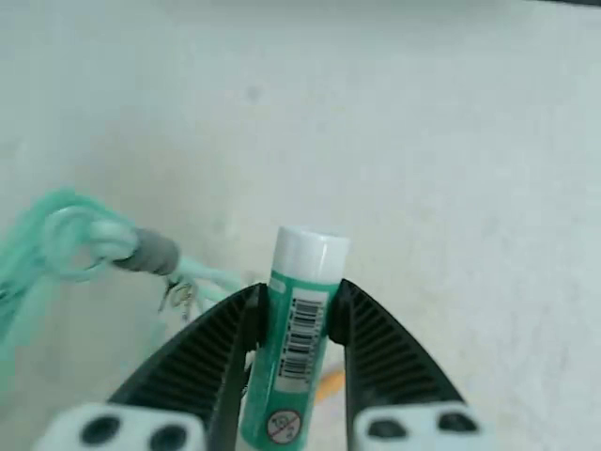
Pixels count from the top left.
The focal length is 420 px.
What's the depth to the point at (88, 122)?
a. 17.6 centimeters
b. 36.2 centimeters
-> b. 36.2 centimeters
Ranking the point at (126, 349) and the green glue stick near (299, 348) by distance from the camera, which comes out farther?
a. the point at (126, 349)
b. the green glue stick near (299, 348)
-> a. the point at (126, 349)
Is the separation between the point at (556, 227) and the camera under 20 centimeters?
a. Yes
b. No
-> b. No
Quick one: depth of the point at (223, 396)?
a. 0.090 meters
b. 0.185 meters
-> a. 0.090 meters
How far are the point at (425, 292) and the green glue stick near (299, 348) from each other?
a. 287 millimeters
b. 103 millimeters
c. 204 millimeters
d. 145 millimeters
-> c. 204 millimeters
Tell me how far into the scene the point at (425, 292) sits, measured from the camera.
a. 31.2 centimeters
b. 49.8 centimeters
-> a. 31.2 centimeters
